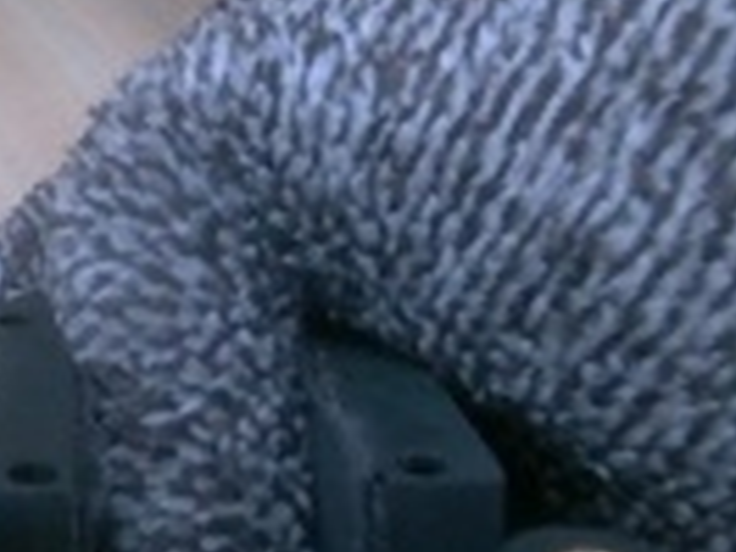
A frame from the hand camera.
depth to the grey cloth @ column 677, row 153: 3.4 in
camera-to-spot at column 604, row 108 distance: 3.5 in
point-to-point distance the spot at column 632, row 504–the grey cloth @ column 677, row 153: 0.9 in
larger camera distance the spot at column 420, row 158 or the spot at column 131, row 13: The spot at column 131, row 13
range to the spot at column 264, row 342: 3.6 in
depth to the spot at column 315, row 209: 3.6 in
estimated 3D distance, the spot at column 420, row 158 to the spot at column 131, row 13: 3.1 in
